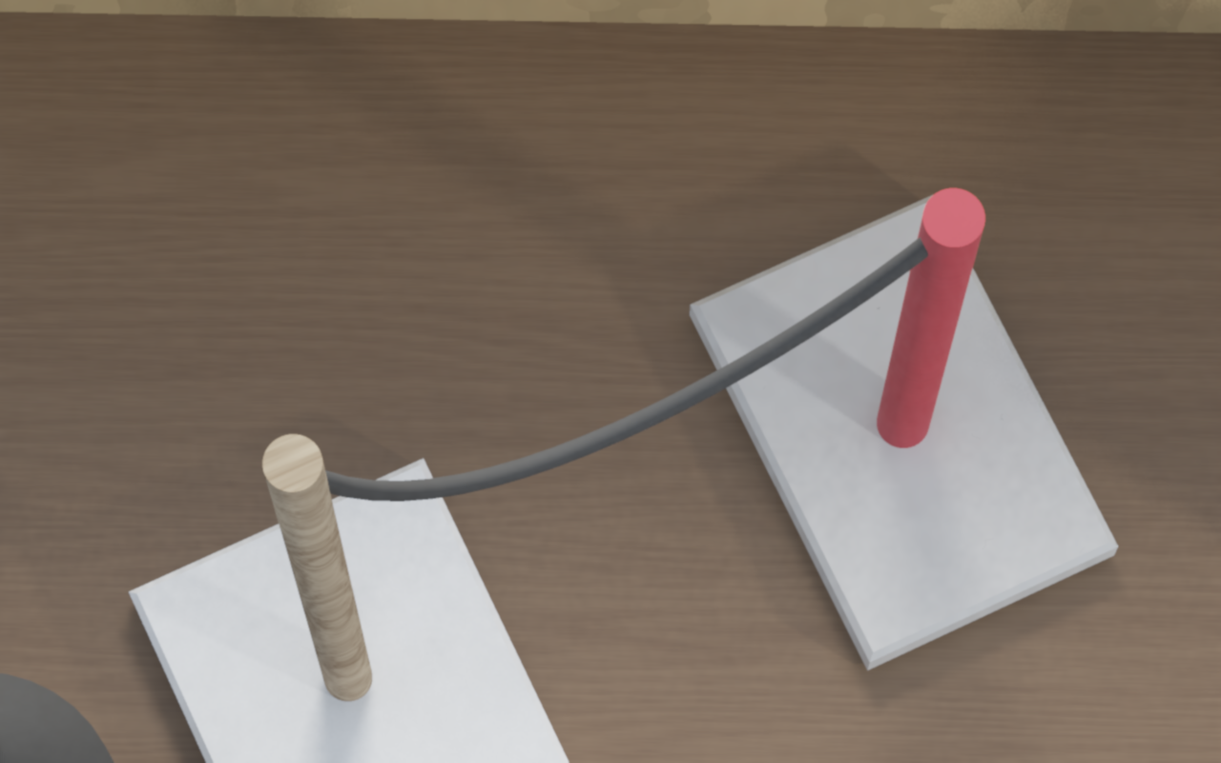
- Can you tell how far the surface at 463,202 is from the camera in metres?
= 1.34
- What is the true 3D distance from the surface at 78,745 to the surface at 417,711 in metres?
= 0.21
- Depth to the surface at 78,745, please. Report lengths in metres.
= 1.09
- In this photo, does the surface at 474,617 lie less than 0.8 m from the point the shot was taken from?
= nope
